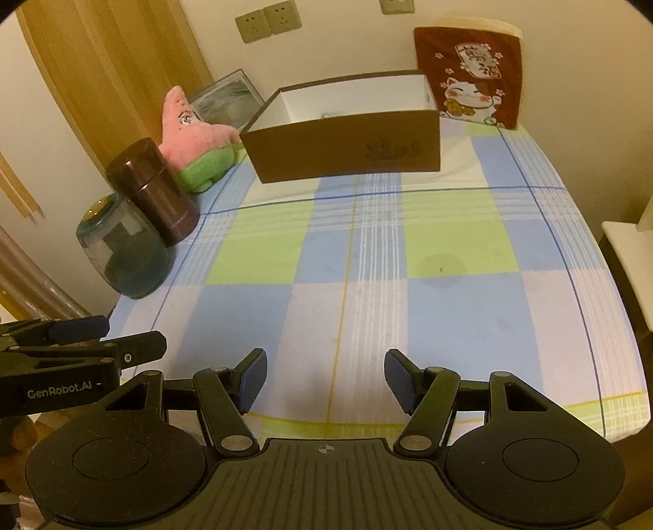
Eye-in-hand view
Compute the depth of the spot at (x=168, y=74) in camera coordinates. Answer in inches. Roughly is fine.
21 inches
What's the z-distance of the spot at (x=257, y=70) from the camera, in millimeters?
700 millimeters
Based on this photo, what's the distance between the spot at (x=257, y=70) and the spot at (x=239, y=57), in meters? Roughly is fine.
0.07 meters
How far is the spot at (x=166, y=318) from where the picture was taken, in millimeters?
418 millimeters
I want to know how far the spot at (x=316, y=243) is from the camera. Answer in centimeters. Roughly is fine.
44 centimeters
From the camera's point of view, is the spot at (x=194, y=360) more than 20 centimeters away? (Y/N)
Y
